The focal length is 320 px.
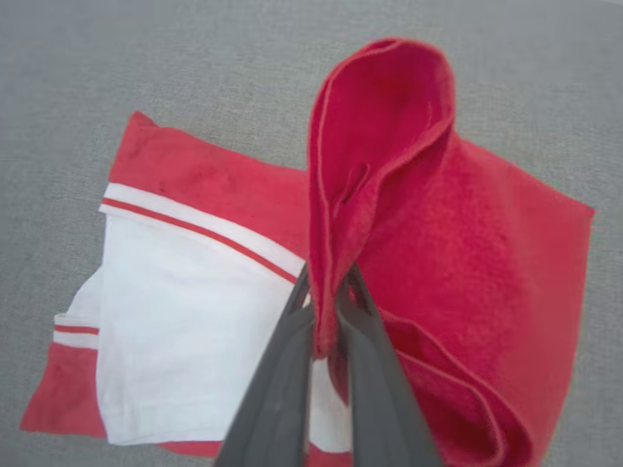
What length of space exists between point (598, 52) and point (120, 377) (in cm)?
40.0

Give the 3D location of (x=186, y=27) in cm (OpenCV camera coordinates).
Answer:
(-9.8, -16.2, 27.0)

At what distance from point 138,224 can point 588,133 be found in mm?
289

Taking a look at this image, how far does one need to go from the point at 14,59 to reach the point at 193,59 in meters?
0.152

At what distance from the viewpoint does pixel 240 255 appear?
0.174 metres

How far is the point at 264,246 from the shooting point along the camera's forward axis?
175 mm

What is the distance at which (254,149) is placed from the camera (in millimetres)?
214

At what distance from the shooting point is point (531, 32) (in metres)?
0.248

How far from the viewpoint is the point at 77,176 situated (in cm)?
22.2

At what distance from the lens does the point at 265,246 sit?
175 millimetres

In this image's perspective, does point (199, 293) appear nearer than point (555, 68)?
Yes

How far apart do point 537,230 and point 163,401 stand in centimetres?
23.0

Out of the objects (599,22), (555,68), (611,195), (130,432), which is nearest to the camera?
(130,432)

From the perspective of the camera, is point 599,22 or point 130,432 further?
point 599,22

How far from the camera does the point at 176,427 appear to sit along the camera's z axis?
15.8cm

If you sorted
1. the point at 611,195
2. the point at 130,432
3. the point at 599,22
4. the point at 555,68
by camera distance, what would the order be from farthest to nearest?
1. the point at 599,22
2. the point at 555,68
3. the point at 611,195
4. the point at 130,432

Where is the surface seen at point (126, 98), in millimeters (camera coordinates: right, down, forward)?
(-130, -95, 242)

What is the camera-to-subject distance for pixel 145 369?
0.545 feet

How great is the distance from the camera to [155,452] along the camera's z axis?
16.4 cm

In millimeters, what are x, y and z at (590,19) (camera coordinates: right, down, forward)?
(241, -187, 258)

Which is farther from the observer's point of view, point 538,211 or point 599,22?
point 599,22

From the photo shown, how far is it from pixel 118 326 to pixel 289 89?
0.601 feet
